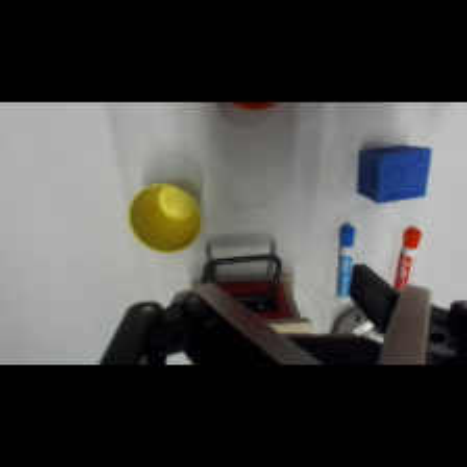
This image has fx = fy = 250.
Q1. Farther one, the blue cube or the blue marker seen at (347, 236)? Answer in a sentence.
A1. Between the blue cube and the blue marker seen at (347, 236), the greater distance from the camera belongs to the blue marker.

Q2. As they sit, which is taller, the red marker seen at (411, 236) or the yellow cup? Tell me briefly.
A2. The one that's taller is the yellow cup.

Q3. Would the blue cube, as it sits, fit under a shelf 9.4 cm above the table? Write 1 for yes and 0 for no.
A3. 1

